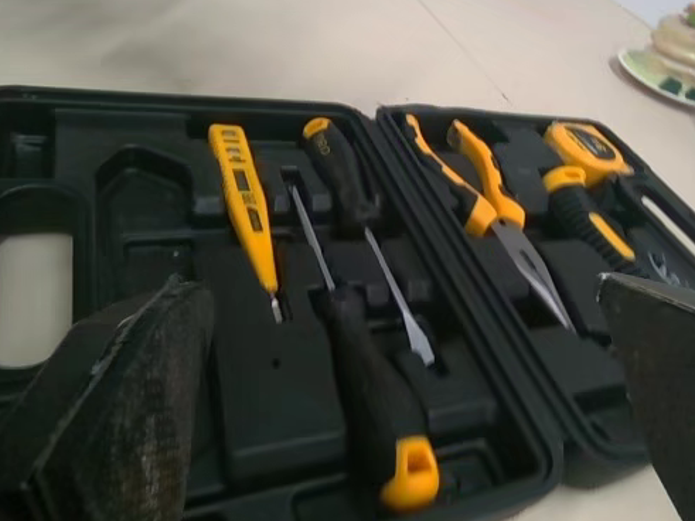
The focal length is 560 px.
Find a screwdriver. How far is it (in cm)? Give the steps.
Position in the image: (241, 184)
Edges: (233, 227), (268, 218)
Size in pixels = sqrt((268 - 233)^2 + (227 - 218)^2) = 36 px
Real size: about 1.5 cm
Depth = focal length * real size / size in pixels = 560 * 1.5 / 36 = 23.3 cm
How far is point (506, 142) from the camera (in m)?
0.354
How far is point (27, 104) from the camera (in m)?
0.244
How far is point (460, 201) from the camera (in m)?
0.281
